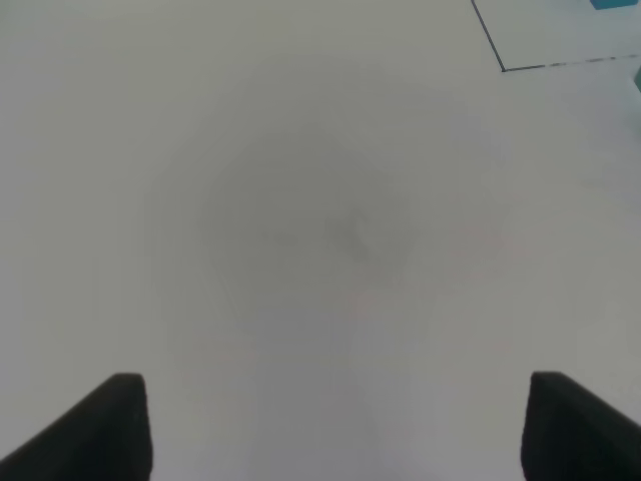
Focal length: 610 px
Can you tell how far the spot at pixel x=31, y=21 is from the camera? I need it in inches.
21.7
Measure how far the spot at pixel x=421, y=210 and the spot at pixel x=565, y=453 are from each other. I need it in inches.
13.4
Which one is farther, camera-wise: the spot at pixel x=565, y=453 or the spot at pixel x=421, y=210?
spot at pixel x=421, y=210
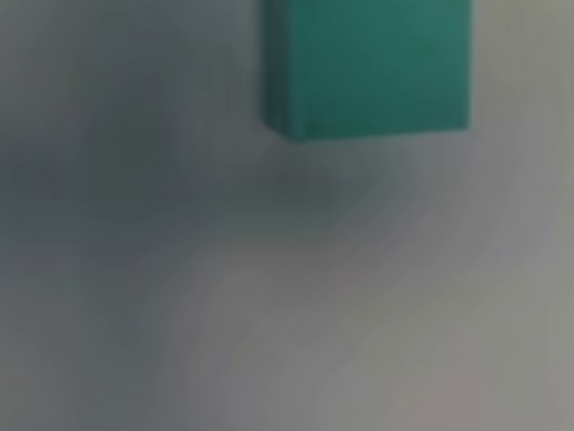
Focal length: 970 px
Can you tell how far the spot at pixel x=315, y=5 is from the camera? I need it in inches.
8.1
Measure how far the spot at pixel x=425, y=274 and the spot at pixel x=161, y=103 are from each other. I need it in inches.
3.3
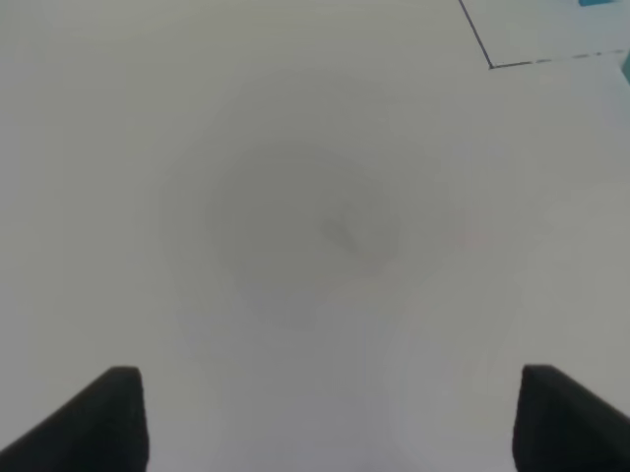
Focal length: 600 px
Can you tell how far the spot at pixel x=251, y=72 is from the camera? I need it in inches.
20.5
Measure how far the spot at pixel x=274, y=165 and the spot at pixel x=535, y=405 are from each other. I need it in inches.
14.4
